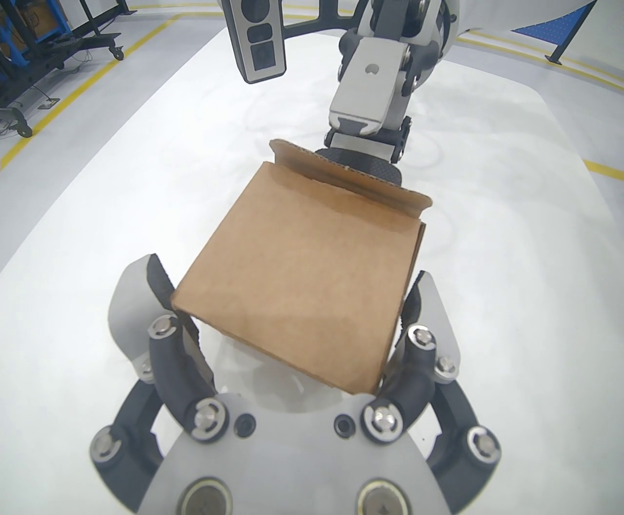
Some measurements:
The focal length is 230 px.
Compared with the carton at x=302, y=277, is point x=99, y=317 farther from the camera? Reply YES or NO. YES.
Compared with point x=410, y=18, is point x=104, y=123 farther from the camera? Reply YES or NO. YES.
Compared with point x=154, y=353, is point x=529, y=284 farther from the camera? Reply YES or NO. YES.
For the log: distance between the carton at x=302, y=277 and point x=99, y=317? 15.7 cm.
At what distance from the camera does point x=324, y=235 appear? 10.3 cm.
